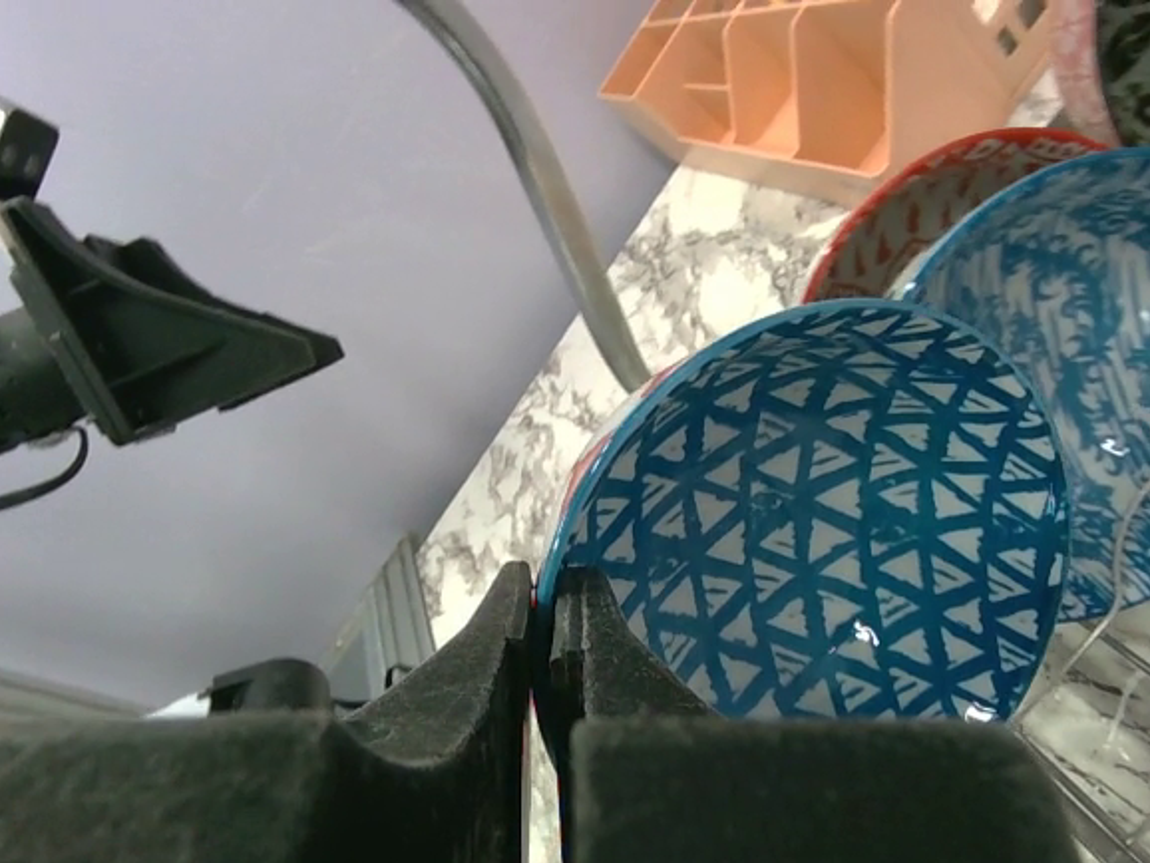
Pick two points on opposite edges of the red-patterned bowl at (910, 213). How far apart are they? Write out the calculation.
Physical size ≈ 7.2 cm
Edge pixels: (804, 293), (1046, 130)
Size in pixels = √((1046 − 804)² + (293 − 130)²) = 292 px
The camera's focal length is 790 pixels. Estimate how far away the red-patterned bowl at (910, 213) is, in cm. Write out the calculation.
Distance = focal length × physical size ÷ size in pixels = 790 × 7.2 ÷ 292 = 19.5 cm
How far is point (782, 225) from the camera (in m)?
0.499
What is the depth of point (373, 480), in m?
0.754
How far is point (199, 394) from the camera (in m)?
0.334
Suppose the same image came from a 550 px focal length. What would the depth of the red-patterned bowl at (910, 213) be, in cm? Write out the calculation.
Distance = focal length × physical size ÷ size in pixels = 550 × 7.2 ÷ 292 = 13.6 cm
